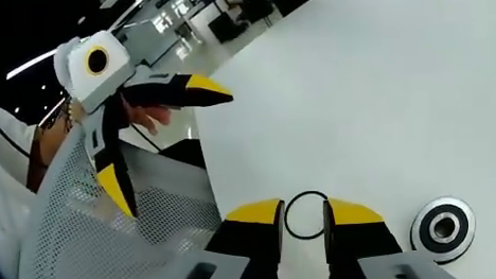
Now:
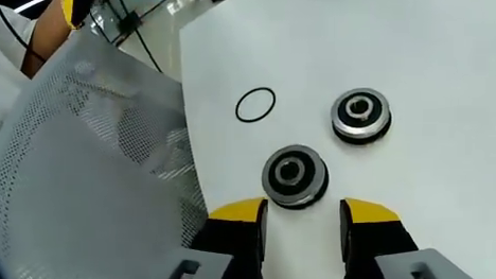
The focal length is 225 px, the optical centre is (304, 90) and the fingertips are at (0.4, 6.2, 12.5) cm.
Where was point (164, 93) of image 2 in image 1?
[183, 181]
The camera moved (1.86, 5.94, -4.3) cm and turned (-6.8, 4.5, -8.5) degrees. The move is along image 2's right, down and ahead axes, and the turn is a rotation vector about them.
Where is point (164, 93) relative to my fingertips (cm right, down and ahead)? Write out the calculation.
Same point in image 1: (183, 181)
Lens distortion: too large to triangulate
Estimated depth: about 27.6 cm
Right of the camera: about -19.8 cm
Down from the camera: about 0.5 cm
Offset = (right, down, depth) - fingertips = (-19.8, 0.5, 27.6) - (0.4, 6.2, 12.5) = (-20.2, -5.7, 15.1) cm
Between the fingers? no
